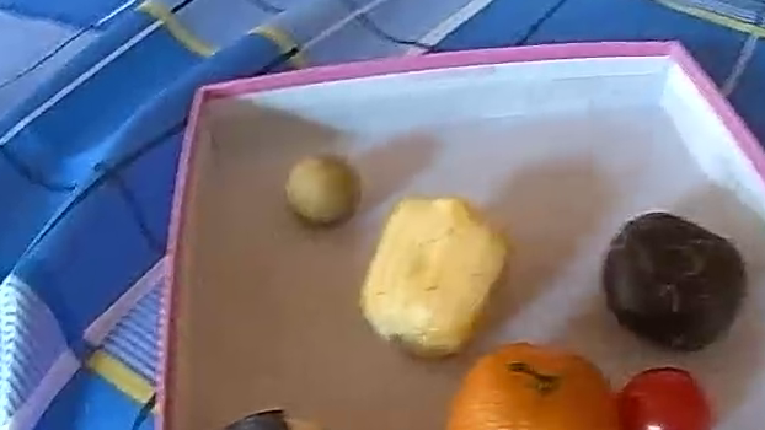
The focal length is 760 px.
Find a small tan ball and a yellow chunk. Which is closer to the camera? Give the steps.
Small tan ball: at (322, 191), depth ≈ 23.7 cm
Yellow chunk: at (432, 274), depth ≈ 20.5 cm
Comparison: 20.5 < 23.7
Answer: yellow chunk
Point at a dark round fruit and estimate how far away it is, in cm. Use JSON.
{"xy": [670, 278], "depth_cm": 20.4}
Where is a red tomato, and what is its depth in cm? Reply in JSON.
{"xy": [663, 418], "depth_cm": 17.9}
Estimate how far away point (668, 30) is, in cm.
35.2
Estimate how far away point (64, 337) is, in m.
0.212
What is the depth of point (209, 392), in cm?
19.8
